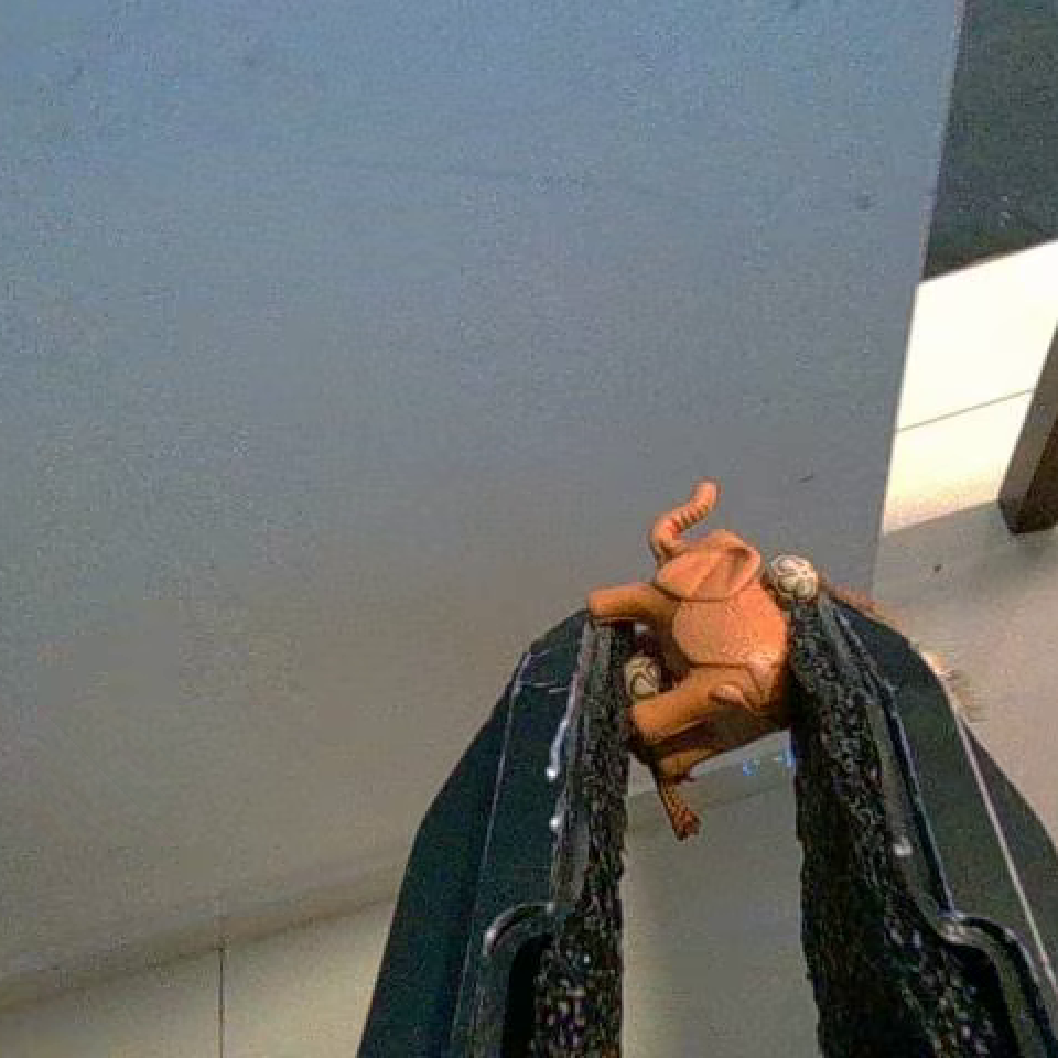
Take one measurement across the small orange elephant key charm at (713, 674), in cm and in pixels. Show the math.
Real span: about 2.6 cm
Edge pixels: (611, 587), (777, 728)
Span in the image = sqrt((777 - 611)^2 + (728 - 587)^2) = 218 px
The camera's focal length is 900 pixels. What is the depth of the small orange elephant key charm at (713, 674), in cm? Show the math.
Distance = focal length * real span / span in the image = 900 * 2.6 / 218 = 10.7 cm
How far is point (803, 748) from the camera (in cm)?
9.6
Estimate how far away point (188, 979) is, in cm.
79.6
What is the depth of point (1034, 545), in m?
0.799
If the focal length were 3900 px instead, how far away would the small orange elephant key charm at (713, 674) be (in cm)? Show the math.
Distance = focal length * real span / span in the image = 3900 * 2.6 / 218 = 46.5 cm
